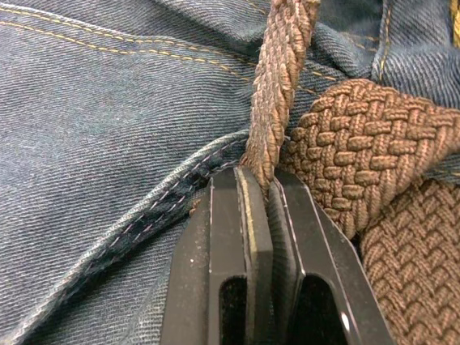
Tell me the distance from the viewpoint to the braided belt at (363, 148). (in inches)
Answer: It's about 3.1 inches away.
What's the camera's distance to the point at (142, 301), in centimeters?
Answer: Depth: 8.6 centimeters.
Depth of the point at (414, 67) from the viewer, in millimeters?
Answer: The depth is 94 millimeters.
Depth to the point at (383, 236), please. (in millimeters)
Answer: 80 millimeters or so.
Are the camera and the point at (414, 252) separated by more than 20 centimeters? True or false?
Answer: False
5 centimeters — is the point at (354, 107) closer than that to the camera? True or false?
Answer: False
